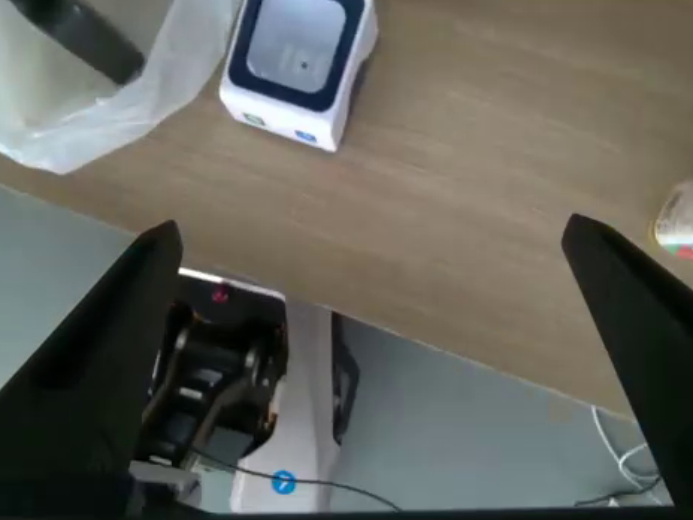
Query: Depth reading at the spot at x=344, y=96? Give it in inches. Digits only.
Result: 14
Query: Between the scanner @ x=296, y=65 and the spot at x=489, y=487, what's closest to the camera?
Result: scanner @ x=296, y=65
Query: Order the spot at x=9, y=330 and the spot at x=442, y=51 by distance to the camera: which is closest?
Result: spot at x=442, y=51
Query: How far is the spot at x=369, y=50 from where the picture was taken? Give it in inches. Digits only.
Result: 15
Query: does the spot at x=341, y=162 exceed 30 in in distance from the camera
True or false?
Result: False
